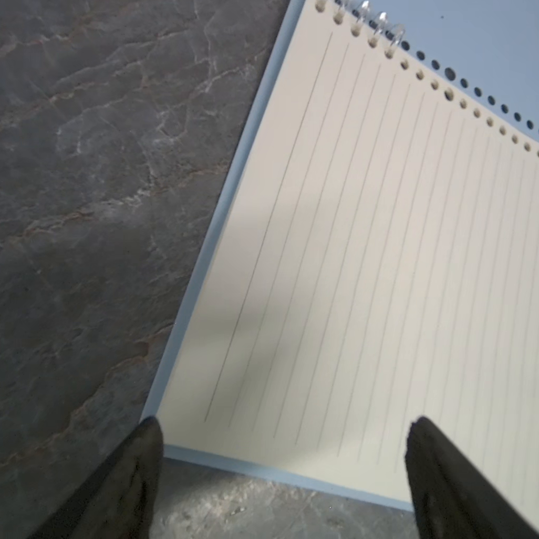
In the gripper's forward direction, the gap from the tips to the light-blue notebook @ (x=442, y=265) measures 8 centimetres.
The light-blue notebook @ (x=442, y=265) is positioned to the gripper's right.
